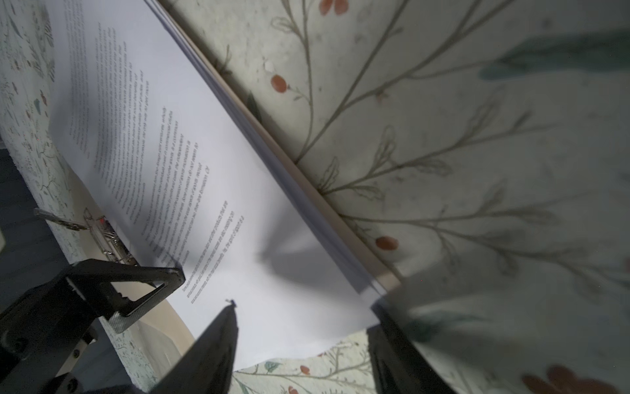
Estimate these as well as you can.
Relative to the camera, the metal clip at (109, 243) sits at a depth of 28 cm.
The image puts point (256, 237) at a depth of 12 cm.
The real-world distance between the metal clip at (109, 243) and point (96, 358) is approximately 57 cm.
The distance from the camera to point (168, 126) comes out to 13 cm.
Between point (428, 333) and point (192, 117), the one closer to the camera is point (428, 333).
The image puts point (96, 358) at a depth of 59 cm.
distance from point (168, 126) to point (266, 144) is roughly 7 cm
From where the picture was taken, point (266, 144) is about 10 cm away.
